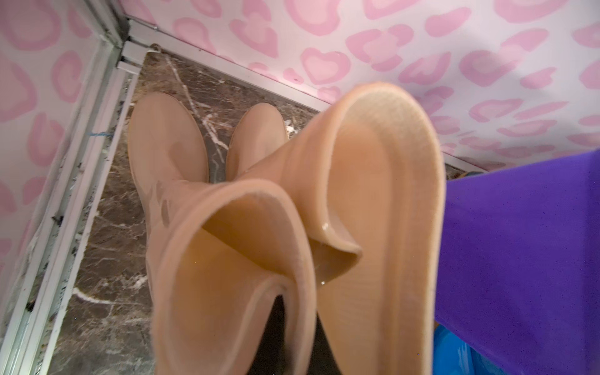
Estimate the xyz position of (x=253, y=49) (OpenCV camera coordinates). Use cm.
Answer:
(-5.7, -18.7, 30.4)

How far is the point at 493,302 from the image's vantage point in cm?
16.5

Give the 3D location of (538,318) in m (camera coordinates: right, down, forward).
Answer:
(0.163, 0.082, 0.139)

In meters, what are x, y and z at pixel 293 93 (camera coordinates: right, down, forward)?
(0.001, -0.150, 0.362)

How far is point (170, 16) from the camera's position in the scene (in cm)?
28.0

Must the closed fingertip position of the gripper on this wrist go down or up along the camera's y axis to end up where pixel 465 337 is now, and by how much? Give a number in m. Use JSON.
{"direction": "down", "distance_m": 0.078}

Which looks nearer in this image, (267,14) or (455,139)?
(267,14)

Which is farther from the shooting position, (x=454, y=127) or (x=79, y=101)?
(x=454, y=127)

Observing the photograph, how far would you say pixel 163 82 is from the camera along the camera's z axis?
29.1 centimetres

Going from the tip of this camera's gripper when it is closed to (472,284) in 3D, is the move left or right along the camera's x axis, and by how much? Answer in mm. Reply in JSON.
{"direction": "right", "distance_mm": 156}

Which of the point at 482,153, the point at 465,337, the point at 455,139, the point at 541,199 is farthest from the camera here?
the point at 482,153

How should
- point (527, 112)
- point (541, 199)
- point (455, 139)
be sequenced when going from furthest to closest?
1. point (455, 139)
2. point (527, 112)
3. point (541, 199)

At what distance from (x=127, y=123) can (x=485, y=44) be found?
17.15 inches

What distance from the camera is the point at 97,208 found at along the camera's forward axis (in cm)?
25.7

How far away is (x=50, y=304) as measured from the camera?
24.0 cm

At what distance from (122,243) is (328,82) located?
0.36 m

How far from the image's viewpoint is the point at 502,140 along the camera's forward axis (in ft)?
1.30

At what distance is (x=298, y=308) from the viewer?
2.53 inches

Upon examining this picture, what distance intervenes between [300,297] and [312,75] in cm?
33.3

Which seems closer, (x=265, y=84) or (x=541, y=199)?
(x=541, y=199)

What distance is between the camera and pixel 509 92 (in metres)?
0.29

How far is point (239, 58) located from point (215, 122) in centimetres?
10.5

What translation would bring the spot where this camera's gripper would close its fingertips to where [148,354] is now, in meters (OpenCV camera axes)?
(-0.182, 0.147, 0.168)

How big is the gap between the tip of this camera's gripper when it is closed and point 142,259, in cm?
26.1

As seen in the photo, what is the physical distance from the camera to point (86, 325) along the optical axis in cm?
24.6

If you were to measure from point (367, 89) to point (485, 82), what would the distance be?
339 mm

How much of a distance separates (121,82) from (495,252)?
45.9cm
